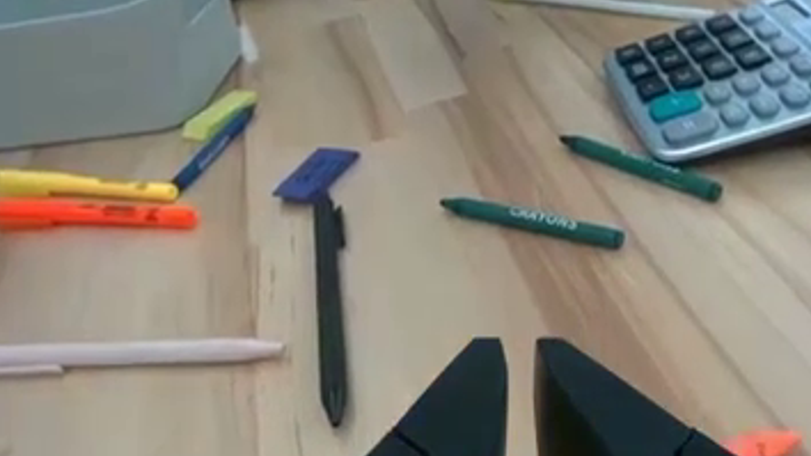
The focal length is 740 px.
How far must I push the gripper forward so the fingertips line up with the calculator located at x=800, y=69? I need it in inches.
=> approx. 10.2 in
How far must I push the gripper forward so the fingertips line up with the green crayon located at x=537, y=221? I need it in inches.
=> approx. 8.2 in
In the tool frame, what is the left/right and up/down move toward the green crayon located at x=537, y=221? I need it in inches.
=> 0.9 in right / 1.9 in down
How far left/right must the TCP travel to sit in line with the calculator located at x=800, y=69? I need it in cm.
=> 15.0 cm right
